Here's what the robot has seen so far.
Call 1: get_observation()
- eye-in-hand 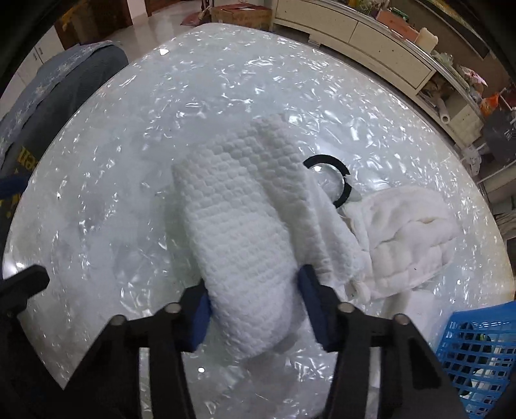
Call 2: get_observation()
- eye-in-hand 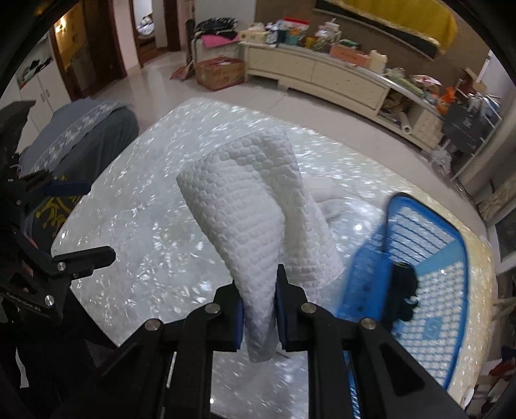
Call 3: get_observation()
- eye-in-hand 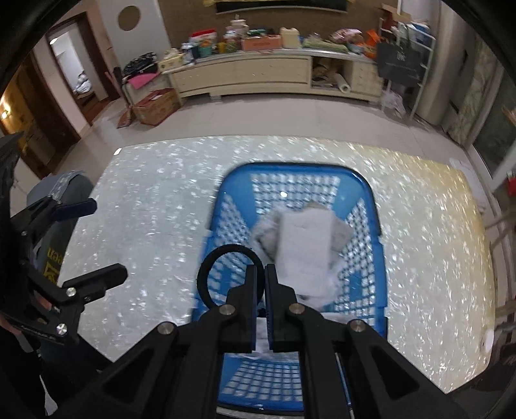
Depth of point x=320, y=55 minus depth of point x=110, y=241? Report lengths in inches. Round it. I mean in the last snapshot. I'd say 24 inches.
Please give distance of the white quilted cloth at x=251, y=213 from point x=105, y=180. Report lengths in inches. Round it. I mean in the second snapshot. It's about 15 inches.
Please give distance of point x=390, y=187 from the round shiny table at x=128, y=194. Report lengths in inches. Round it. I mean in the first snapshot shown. It's about 7 inches.
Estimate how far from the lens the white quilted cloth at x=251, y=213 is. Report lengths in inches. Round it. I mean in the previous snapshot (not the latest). Close to 4 inches.
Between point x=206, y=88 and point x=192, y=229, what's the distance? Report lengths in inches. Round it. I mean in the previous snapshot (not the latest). roughly 60 inches
